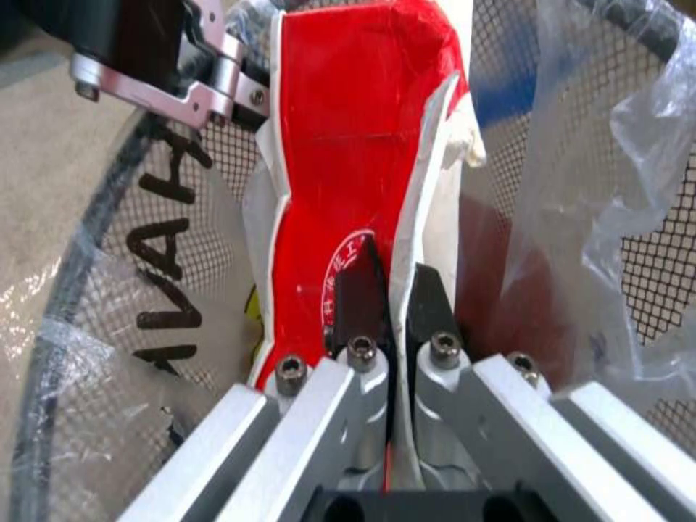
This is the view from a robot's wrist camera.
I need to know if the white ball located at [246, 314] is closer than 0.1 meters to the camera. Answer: not found
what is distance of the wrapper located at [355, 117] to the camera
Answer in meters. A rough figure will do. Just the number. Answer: 0.13
